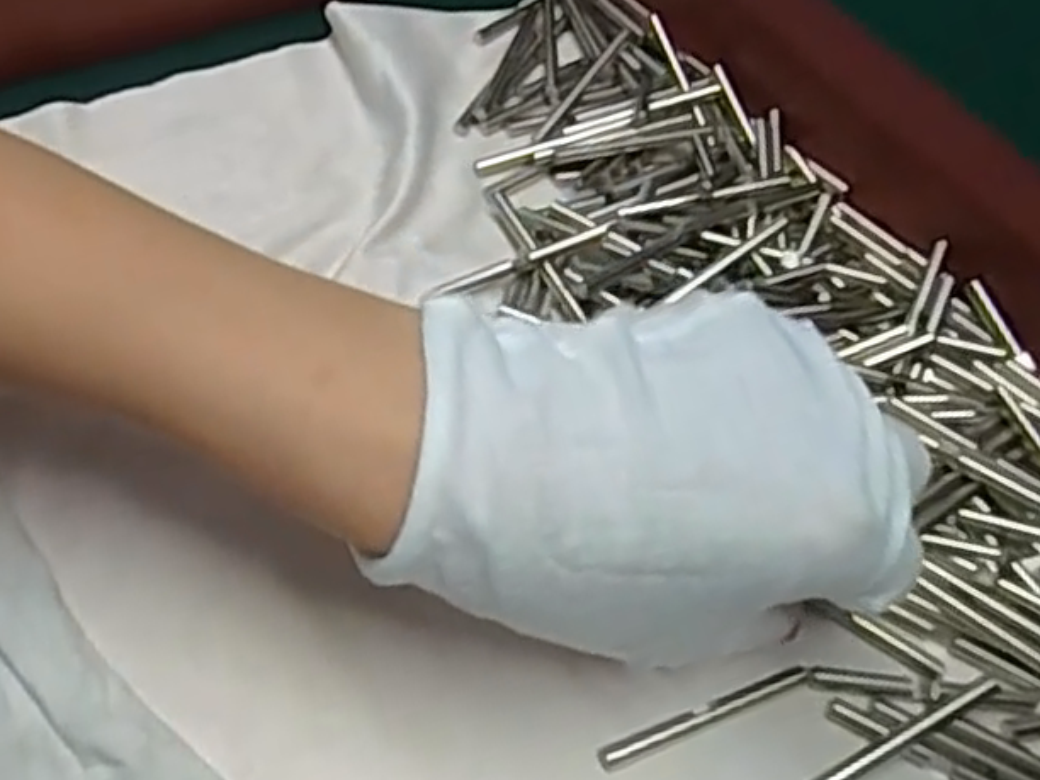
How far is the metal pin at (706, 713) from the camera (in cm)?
25.5
